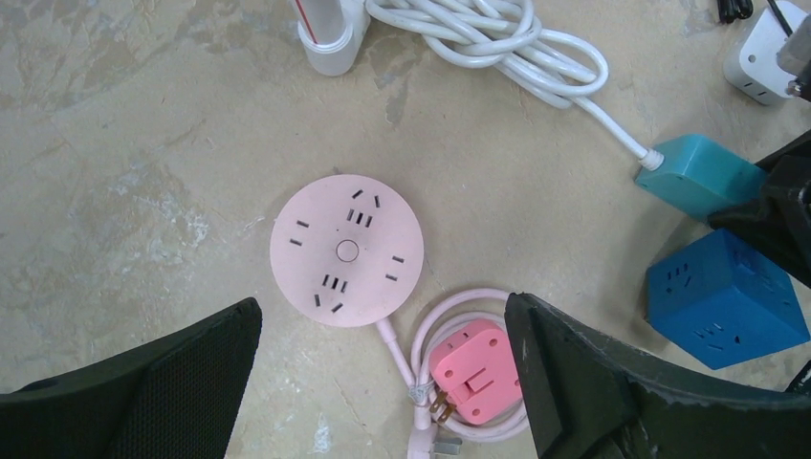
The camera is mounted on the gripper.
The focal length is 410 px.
Operator: Which direction, right or left, would you tug the blue cube socket @ (725,311) to get it nearer the middle of the image?
Robot: left
Operator: If I'm looking into the lens and want the plug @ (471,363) moved next to the white adapter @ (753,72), do I move it to my left or right?
Robot: left
Operator: Does moving the round pink power socket @ (347,249) a short way to the left in the image take it farther from the white adapter?
Robot: yes
Operator: Suppose the plug is moved to where the blue cube socket @ (725,311) now sits. Which way does it go in the image, right or left?
Robot: right
